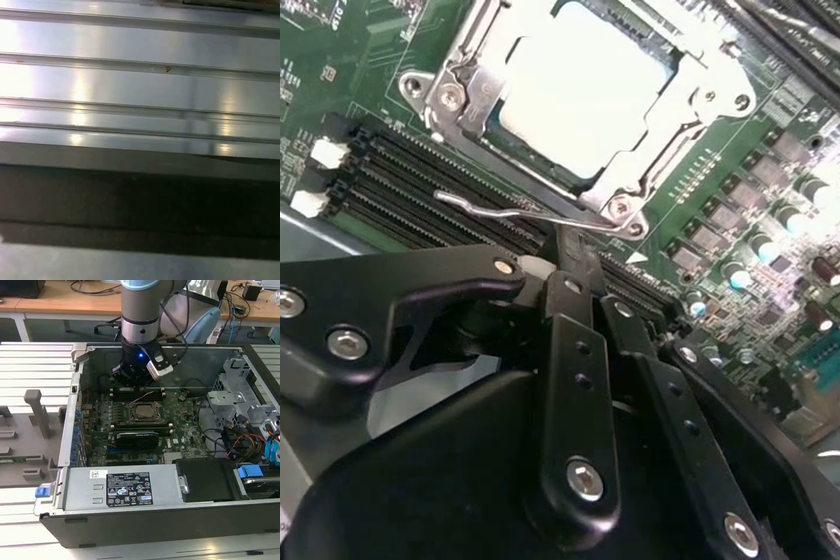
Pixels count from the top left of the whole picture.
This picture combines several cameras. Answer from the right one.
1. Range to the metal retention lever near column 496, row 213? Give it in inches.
Approximately 6.8 in.
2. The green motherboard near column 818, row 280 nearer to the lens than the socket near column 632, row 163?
Nope
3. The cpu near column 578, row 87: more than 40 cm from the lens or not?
Nope
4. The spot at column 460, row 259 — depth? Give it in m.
It's roughly 0.104 m from the lens.
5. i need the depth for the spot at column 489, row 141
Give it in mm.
Looks like 157 mm.
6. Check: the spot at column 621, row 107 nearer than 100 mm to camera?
Nope
